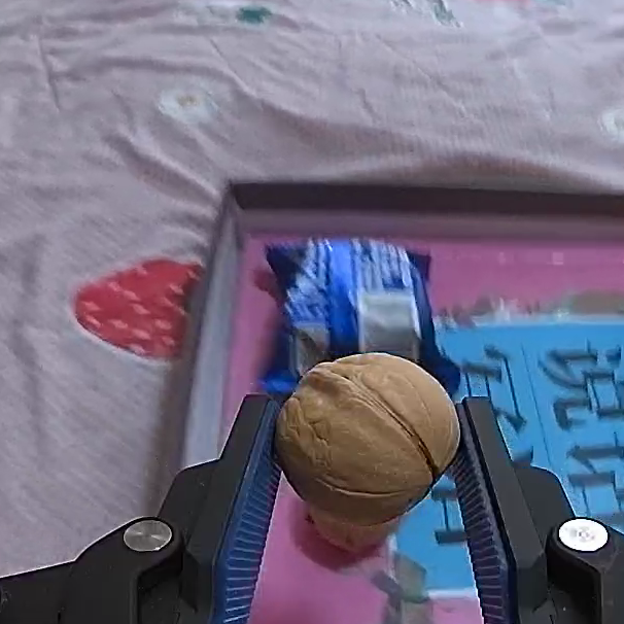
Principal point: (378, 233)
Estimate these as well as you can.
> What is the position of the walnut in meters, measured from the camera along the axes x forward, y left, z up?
(0.103, 0.001, -0.032)
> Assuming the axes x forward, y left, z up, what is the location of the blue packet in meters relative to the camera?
(0.233, 0.005, -0.021)
